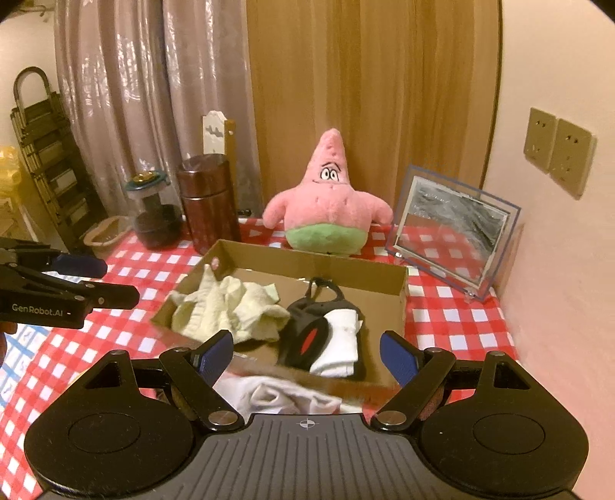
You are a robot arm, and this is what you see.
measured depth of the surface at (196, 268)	0.459 metres
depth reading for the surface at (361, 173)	0.586 metres
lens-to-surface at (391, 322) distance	0.428 metres
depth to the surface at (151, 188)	0.535 metres
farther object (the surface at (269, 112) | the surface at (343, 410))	the surface at (269, 112)
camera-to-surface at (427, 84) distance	0.438 metres
